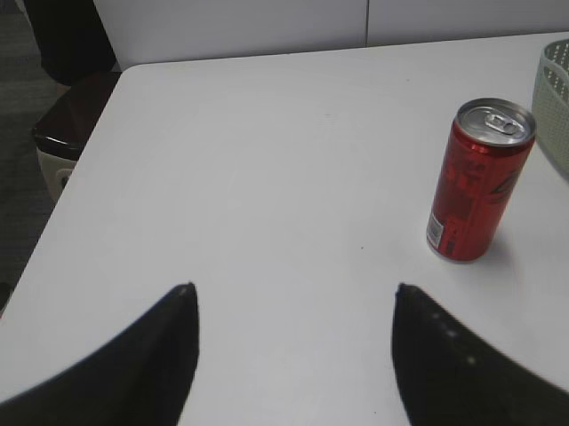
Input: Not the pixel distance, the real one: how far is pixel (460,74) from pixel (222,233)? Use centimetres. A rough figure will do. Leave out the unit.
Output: 39
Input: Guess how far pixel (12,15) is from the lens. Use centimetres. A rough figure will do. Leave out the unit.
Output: 248
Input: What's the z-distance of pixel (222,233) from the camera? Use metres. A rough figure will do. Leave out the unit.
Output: 0.43
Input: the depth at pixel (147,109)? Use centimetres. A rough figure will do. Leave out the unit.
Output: 59
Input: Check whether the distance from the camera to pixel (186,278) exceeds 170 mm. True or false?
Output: true
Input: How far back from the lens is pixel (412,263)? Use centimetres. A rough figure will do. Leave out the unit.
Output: 38
